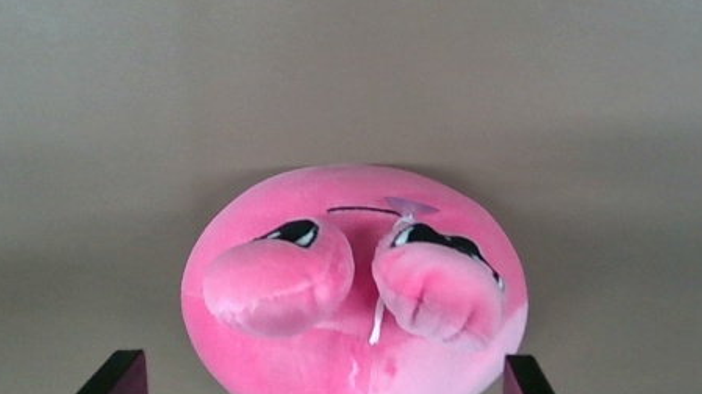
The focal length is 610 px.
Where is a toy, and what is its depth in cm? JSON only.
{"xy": [355, 294], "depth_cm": 24.9}
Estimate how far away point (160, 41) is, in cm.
37.9
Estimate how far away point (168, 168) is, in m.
0.392
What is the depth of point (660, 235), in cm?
40.0
